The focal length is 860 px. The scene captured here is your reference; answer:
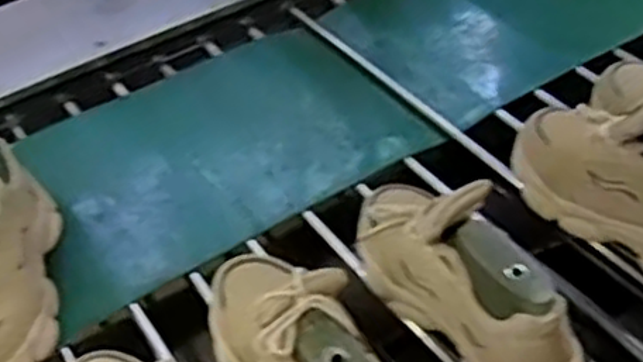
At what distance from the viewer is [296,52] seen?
3.985ft

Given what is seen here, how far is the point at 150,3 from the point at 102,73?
0.148 m

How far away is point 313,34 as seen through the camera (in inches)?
49.01

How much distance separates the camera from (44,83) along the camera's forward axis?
118.3 cm

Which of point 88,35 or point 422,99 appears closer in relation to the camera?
point 422,99

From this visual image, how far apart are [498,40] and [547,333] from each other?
650 mm

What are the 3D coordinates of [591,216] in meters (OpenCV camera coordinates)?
(0.271, 0.035, 0.848)

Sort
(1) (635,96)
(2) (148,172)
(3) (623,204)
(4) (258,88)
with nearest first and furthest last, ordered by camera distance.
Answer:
(3) (623,204) < (1) (635,96) < (2) (148,172) < (4) (258,88)

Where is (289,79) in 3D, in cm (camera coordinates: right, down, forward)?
(-4.2, -13.6, 116.4)

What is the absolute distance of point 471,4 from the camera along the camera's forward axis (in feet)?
4.325

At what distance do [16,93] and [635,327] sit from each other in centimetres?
88.4

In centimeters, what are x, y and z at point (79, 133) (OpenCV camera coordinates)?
(-30.5, -6.0, 112.2)

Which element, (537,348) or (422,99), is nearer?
(537,348)

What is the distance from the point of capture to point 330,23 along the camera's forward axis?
1265mm

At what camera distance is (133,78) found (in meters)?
1.198

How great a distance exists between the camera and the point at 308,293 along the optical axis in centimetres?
65.9

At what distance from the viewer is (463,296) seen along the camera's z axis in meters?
0.717

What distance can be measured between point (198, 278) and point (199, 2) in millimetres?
545

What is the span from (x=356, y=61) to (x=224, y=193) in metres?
0.294

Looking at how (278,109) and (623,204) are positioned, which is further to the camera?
(278,109)

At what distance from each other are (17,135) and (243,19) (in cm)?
36.0

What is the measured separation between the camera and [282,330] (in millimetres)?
651

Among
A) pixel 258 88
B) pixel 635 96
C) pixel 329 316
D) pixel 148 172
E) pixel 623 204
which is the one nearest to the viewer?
pixel 329 316
